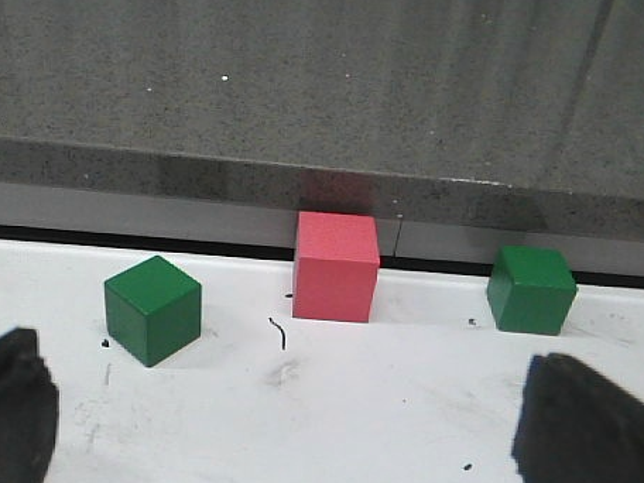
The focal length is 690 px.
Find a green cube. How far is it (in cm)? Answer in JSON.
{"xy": [151, 309], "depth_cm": 45.2}
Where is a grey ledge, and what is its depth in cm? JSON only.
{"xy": [273, 81], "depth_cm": 65.6}
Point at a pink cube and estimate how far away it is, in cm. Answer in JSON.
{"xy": [336, 263], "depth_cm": 49.9}
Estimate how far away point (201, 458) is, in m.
0.422
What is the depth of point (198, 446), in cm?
42.8
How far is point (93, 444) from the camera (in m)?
0.423
